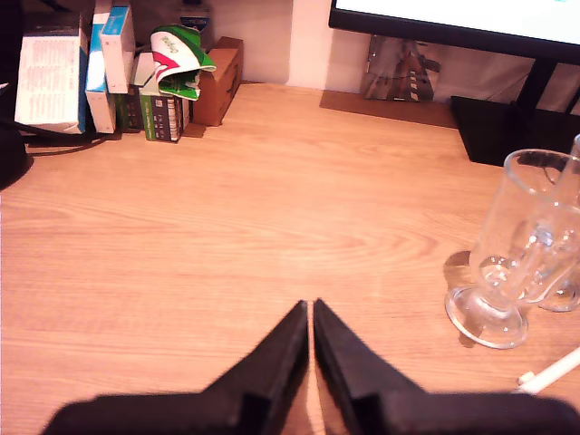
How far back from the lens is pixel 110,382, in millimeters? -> 219 mm
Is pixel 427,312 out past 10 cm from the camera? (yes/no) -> yes
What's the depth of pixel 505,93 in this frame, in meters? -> 0.595 m
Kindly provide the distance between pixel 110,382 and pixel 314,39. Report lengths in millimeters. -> 488 mm
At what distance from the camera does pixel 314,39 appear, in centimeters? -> 55.4 cm
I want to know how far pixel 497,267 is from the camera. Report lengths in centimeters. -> 23.3 cm
